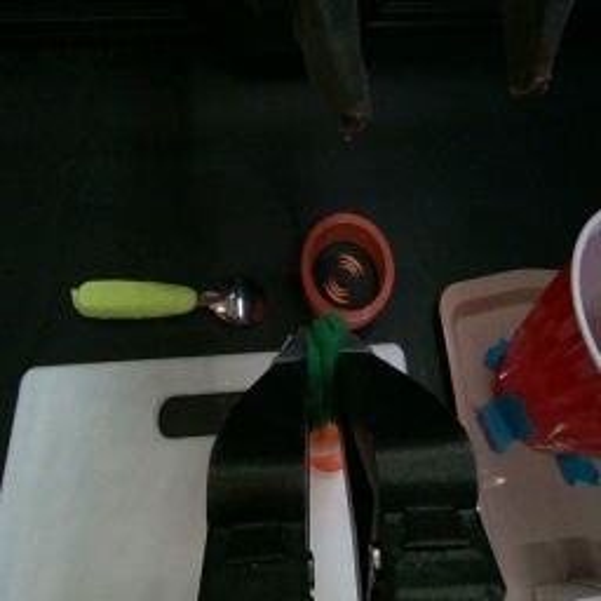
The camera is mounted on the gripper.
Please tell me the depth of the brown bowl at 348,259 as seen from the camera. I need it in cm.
28.8
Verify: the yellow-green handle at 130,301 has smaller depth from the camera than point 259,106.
yes
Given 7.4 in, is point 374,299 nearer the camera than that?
no
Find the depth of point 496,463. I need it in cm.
25.2
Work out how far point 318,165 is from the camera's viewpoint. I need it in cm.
33.2
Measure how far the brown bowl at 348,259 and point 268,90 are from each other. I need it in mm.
164
